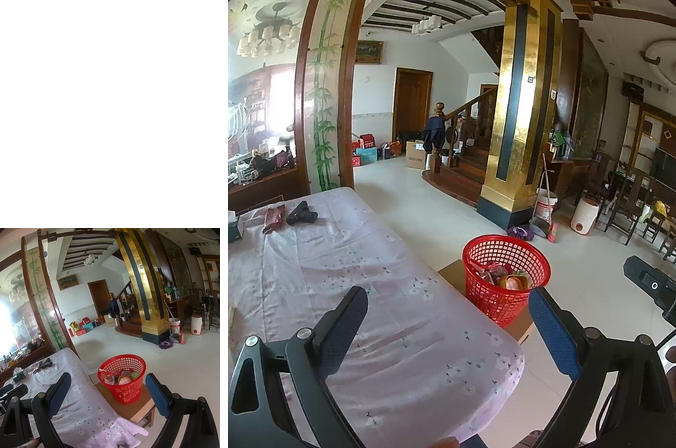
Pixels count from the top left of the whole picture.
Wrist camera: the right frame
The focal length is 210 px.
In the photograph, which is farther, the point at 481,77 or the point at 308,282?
the point at 481,77

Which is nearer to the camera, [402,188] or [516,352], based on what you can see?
[516,352]

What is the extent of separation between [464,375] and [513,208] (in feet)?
6.39

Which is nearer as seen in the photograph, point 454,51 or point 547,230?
point 547,230

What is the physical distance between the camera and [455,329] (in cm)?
31.7

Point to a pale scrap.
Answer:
[229,315]

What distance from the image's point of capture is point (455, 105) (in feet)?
16.57

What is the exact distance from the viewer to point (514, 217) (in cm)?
212.6

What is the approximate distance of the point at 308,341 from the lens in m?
0.06

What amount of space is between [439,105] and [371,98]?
1973mm

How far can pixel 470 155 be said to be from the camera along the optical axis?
3.23 m

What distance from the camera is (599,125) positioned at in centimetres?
335.2

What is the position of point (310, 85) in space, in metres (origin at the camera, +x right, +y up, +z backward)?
(-0.720, 0.718, -0.727)

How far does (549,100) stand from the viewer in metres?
1.64

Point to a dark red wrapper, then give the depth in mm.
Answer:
[275, 217], 525 mm

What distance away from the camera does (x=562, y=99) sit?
221.5 cm

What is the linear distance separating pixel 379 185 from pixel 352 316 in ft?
10.05

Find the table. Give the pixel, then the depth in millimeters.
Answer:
(388, 345), 281 millimeters

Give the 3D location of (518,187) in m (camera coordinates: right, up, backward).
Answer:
(0.641, 0.350, -1.964)

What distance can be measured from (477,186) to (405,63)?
357.6cm
